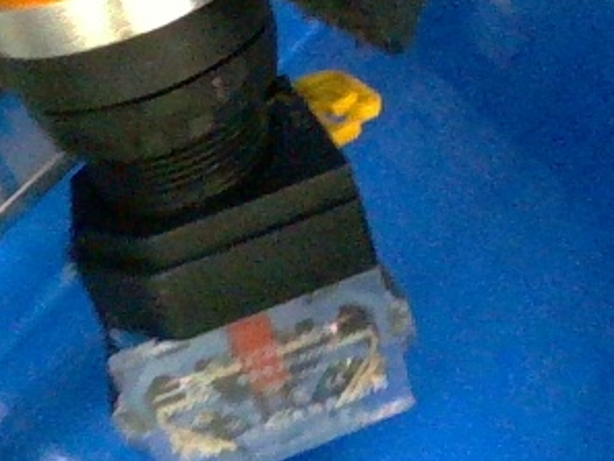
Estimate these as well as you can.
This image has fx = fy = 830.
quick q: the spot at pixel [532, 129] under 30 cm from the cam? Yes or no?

no

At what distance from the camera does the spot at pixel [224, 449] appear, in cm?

11.3 cm

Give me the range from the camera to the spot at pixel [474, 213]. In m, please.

0.415 m

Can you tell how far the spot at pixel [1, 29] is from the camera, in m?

0.078 m

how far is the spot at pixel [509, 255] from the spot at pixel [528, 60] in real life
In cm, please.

11.8 cm

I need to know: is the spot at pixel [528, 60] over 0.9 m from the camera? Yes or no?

no

